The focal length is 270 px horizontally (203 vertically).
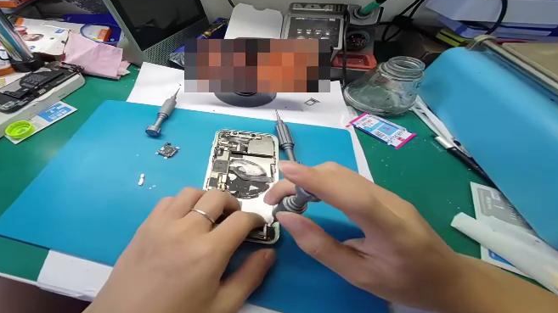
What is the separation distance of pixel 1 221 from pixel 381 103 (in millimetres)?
466

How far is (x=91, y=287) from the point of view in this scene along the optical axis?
0.210 metres

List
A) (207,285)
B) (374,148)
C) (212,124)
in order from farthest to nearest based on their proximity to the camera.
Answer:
1. (374,148)
2. (212,124)
3. (207,285)

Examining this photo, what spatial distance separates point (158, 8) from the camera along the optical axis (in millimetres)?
613

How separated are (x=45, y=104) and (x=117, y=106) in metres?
0.108

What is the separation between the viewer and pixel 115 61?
321 millimetres

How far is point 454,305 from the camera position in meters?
0.214

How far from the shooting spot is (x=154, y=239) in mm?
197

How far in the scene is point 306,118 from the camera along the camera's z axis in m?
0.364

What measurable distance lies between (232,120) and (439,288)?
23.6 centimetres

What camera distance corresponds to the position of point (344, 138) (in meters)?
0.356

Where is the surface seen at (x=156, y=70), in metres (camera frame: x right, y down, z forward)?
(-0.171, -0.163, 0.342)

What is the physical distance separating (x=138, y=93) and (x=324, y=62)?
0.888ft

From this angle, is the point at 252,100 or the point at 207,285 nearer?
the point at 207,285

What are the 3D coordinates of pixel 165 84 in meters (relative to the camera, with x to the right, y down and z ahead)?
(-0.153, -0.131, 0.339)

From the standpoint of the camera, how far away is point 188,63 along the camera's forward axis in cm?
33.2

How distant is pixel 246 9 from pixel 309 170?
15.57 inches

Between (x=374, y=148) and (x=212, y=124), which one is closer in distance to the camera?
(x=212, y=124)

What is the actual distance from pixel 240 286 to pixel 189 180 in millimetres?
117

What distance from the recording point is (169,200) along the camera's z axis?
22.1 cm

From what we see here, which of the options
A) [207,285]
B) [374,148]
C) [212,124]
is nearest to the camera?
[207,285]

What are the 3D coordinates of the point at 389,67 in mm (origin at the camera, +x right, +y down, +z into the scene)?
(125, -138, 345)
